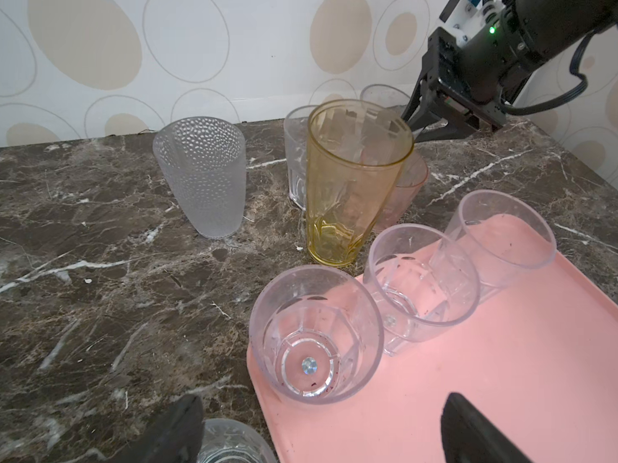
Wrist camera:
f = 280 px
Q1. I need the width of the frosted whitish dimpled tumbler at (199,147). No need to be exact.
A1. 7 cm

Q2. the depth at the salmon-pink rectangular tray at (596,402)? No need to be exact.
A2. 26 cm

